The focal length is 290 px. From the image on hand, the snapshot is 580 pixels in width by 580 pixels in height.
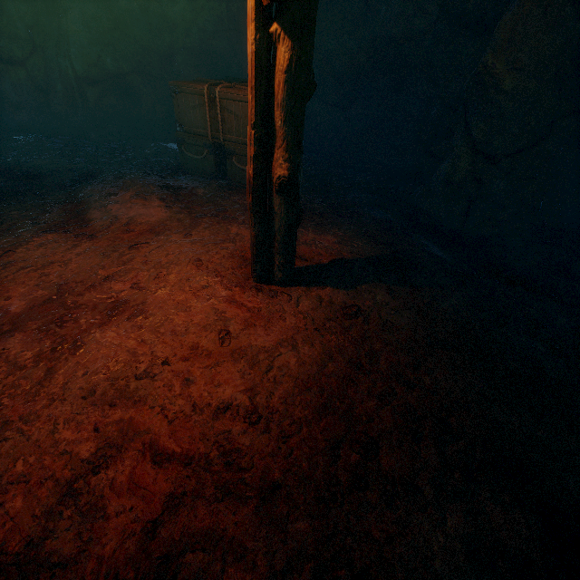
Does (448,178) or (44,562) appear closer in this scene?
(44,562)

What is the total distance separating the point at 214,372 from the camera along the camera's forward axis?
8.54 feet

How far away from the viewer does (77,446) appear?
2.08m

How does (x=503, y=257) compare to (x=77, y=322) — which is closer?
(x=77, y=322)

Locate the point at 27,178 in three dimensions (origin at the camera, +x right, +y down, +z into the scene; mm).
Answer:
(-5223, -2228, 5773)

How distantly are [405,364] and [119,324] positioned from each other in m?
2.90

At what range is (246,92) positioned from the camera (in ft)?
16.4

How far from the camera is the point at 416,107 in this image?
6.85 metres

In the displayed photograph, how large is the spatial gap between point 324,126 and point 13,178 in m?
7.37

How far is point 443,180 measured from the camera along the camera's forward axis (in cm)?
539

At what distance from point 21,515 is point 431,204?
6.53 metres

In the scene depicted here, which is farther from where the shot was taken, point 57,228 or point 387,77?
point 387,77

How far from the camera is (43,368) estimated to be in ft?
8.25

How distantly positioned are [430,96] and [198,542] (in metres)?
8.56

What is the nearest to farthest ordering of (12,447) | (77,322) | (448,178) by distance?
(12,447) → (77,322) → (448,178)

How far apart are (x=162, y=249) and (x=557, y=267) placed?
18.9 ft

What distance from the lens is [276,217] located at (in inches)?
122

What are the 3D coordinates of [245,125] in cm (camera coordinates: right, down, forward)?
(-83, -304, 537)

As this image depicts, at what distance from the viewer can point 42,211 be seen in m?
4.83

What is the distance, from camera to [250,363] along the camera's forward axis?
2.71 m

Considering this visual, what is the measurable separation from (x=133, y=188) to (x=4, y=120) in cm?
641

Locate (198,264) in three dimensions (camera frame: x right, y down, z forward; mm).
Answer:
(-1183, -335, 3766)

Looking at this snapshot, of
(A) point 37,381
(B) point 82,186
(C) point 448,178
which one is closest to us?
(A) point 37,381
